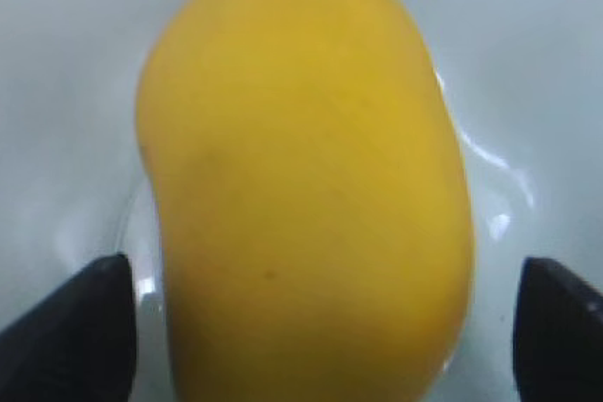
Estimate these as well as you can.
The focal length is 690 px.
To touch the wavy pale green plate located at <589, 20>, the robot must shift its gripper 0.07m right, 0.04m up and 0.07m forward.
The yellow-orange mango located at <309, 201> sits 0.02m from the gripper's fingertips.
